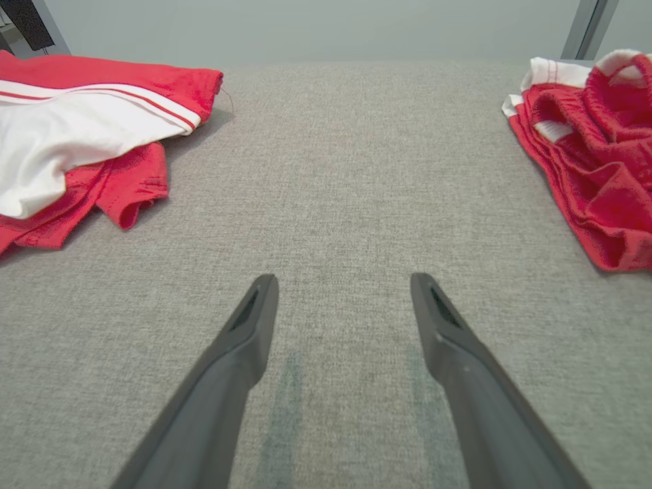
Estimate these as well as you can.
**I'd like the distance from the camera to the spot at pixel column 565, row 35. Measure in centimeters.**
Approximately 55.6 cm.

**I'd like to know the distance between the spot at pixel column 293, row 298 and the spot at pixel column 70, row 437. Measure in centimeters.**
Around 9.7 cm.

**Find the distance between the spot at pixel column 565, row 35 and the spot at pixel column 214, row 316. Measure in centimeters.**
Straight line: 74.0 cm.

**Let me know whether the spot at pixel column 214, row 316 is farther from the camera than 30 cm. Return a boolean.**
false

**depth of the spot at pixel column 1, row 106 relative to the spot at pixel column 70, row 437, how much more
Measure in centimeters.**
Just about 10.2 cm.

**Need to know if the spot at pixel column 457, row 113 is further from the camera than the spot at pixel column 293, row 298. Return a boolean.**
true

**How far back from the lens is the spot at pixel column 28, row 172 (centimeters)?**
About 18.5 cm from the camera.

